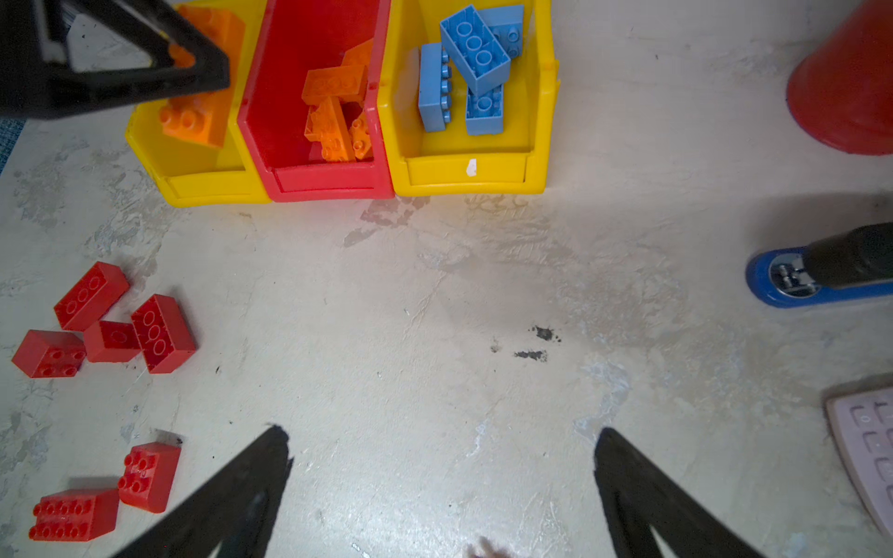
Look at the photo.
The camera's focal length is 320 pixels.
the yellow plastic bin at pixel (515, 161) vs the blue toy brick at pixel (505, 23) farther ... The blue toy brick.
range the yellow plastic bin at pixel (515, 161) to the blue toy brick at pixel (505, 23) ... 13.4cm.
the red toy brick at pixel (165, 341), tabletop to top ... 2.3cm.
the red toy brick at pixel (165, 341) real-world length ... 7.0cm.
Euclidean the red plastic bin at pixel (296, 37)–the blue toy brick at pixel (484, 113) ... 19.6cm.
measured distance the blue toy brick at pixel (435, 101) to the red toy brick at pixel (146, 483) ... 38.3cm.
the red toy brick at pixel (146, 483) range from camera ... 25.9cm.
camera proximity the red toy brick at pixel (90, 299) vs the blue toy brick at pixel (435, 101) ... The blue toy brick.
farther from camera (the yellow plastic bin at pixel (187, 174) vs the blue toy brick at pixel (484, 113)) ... The yellow plastic bin.
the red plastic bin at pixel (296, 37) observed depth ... 30.0cm.
